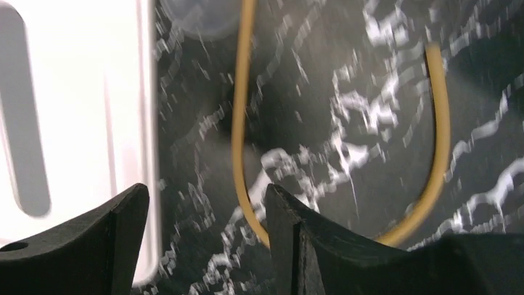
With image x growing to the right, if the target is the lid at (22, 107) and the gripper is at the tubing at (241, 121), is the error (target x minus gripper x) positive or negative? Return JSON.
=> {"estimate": "negative"}
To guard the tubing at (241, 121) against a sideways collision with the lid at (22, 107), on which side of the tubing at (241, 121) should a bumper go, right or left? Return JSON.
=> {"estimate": "left"}
